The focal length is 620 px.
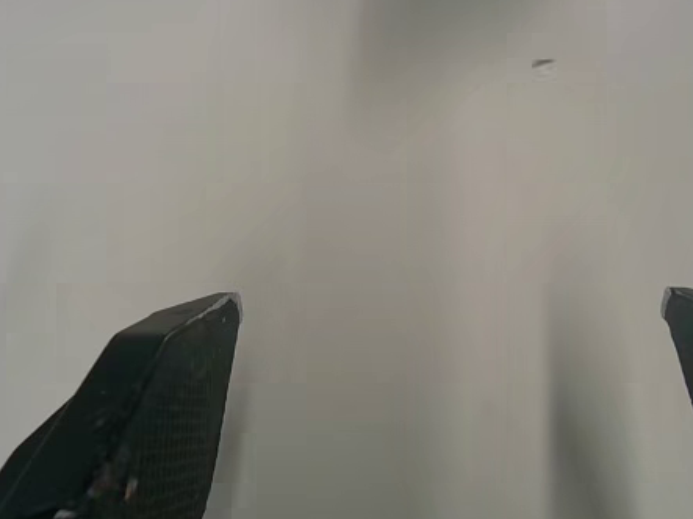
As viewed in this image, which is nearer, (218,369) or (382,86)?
(218,369)

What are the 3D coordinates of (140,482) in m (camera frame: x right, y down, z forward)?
(-0.022, 0.023, 0.067)

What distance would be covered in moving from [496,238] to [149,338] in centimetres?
10.8

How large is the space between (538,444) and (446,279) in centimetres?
4.7

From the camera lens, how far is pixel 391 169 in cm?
17.8

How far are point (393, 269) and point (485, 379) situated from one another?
3.7cm

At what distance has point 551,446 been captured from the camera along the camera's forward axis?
0.136m

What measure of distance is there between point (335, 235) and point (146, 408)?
104 mm

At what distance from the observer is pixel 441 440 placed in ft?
0.456

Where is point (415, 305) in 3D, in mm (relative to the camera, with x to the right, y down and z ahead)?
(18, 12, 156)

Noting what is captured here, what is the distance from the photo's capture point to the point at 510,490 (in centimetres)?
13.2

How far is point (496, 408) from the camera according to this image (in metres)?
0.141

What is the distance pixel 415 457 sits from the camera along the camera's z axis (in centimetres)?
13.7

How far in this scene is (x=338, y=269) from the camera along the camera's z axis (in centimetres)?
16.3

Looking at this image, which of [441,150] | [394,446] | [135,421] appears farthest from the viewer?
[441,150]

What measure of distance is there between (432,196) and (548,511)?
3.39 inches

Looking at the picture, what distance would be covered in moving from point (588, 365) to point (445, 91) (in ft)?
0.311

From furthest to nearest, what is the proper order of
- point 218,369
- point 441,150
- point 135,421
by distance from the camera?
1. point 441,150
2. point 218,369
3. point 135,421

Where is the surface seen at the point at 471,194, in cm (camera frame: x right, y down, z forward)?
(3.5, -1.8, 17.0)

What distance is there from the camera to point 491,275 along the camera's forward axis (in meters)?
0.158

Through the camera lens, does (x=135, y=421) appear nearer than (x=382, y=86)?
Yes

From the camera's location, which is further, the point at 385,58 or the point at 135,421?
the point at 385,58

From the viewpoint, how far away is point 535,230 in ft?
0.530
